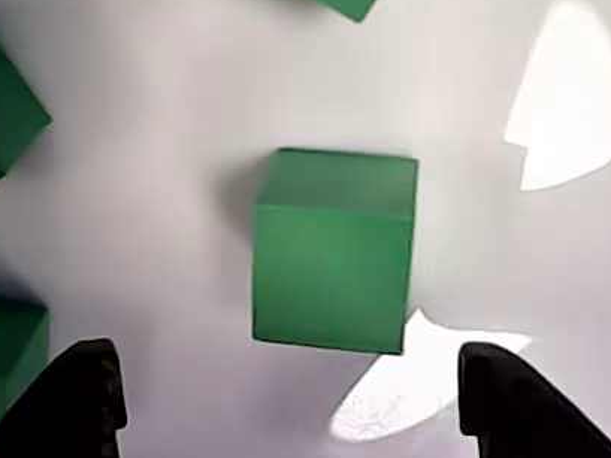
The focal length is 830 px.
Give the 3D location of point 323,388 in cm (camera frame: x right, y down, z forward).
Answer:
(0.3, 2.7, 13.6)

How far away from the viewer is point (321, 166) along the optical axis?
11.5 cm

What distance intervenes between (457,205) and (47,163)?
63 mm

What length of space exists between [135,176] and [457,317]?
0.180ft

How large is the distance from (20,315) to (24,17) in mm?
49

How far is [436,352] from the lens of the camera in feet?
0.431

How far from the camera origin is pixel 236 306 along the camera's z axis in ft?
0.429

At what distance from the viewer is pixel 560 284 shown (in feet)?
0.409

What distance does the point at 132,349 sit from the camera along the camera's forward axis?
0.135 metres

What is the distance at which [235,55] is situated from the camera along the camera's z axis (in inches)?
4.46

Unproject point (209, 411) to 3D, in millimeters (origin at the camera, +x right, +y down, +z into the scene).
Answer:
(-17, 32, 140)

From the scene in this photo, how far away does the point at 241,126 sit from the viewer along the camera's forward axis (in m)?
0.118

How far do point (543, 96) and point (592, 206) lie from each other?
0.064ft

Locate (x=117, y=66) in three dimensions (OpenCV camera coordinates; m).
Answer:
(-0.028, -0.023, 0.115)

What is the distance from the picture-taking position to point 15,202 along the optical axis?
0.125 metres

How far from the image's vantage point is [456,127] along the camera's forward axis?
115 mm

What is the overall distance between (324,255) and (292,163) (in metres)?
0.017
